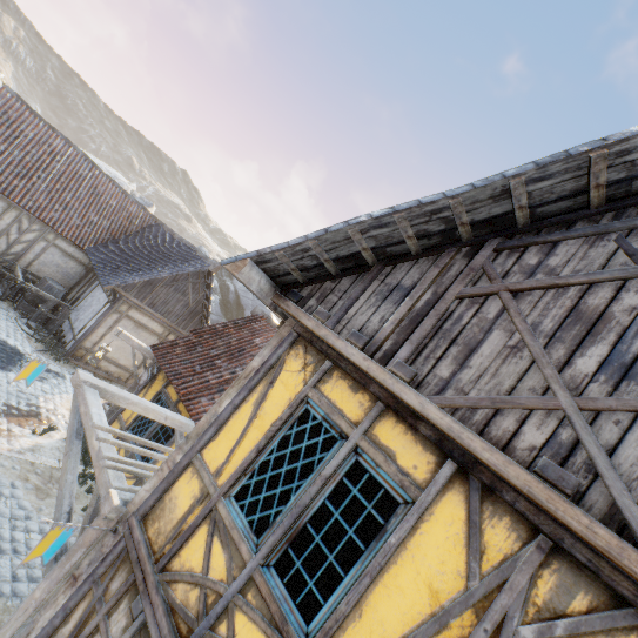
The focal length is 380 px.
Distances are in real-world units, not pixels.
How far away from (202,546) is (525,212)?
4.35 meters

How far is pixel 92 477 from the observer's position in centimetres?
934

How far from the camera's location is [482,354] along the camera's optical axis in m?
3.09

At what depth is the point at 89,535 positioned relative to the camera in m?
4.59

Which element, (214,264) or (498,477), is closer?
(498,477)

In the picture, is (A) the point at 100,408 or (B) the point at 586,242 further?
(A) the point at 100,408

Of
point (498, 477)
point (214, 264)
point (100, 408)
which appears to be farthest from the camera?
point (214, 264)

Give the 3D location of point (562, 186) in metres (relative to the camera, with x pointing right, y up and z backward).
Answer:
(2.01, 1.10, -3.06)

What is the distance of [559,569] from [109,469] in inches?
199

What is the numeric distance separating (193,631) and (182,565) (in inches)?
21.2

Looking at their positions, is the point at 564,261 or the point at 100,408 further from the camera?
the point at 100,408

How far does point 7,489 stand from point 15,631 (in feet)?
13.1

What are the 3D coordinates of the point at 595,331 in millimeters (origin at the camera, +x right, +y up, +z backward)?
(2017, -88, -2763)

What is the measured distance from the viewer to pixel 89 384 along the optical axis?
21.3 feet

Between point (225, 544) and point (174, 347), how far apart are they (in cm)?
814

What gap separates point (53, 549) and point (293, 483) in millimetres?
2684

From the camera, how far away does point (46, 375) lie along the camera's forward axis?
1172 centimetres

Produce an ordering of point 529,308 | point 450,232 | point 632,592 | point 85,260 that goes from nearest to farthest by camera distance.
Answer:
point 632,592 < point 529,308 < point 450,232 < point 85,260

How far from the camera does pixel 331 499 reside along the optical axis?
3.36m

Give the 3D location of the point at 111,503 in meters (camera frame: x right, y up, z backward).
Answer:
(-2.43, -2.14, -4.49)

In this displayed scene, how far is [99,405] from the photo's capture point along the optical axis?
6230mm

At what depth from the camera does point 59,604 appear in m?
4.27

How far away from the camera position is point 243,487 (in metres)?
3.86
